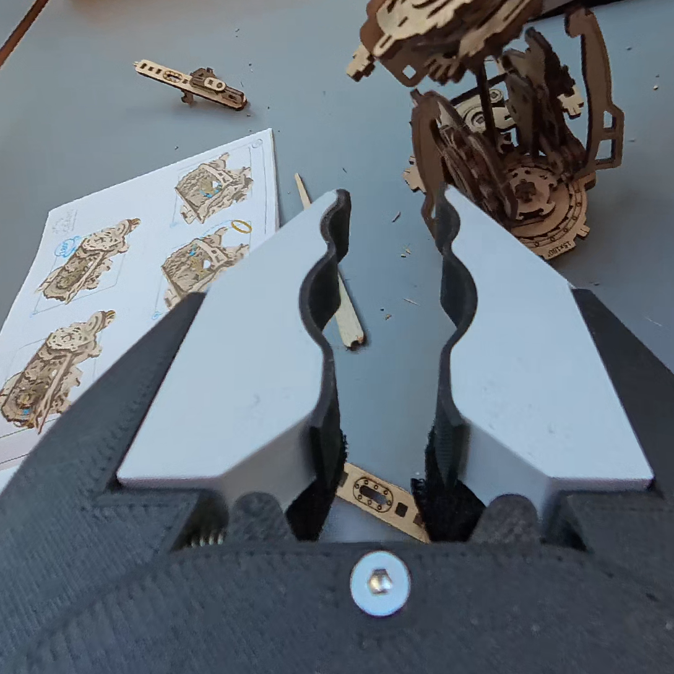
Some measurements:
| farther object (the spot at pixel (219,29) | the spot at pixel (439,420)) | spot at pixel (219,29) |
| the spot at pixel (539,512) distance to camera (m) | 0.07 |
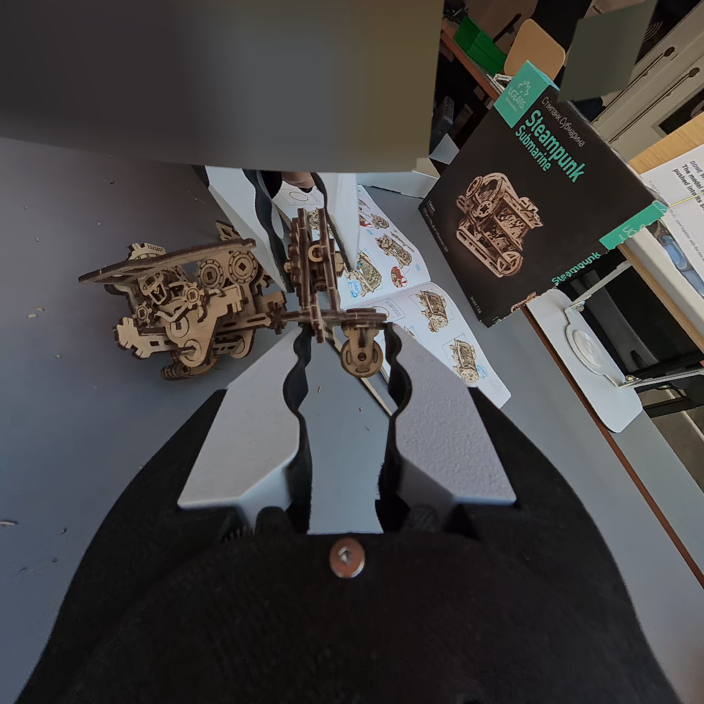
| farther object (the spot at pixel (51,388) | the spot at pixel (569,672)) | spot at pixel (51,388) |
| the spot at pixel (173,510) distance to camera (m) | 0.06 |
